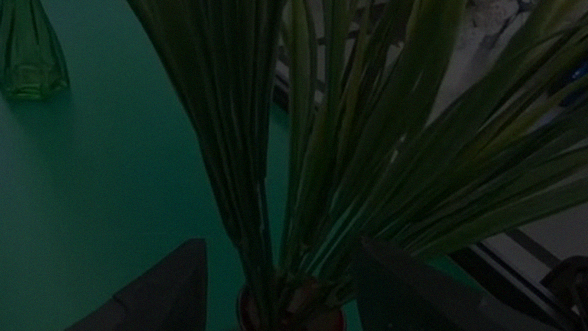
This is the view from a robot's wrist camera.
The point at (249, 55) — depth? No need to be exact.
roughly 12cm
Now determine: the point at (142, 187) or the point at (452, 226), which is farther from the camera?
the point at (142, 187)
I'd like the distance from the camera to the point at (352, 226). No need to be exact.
roughly 18cm
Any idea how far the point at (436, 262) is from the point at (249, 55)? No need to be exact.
roughly 28cm
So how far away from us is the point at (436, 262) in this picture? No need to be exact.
roughly 36cm
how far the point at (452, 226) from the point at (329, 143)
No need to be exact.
roughly 5cm
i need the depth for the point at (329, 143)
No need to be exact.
roughly 17cm
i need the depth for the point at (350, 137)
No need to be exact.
roughly 17cm
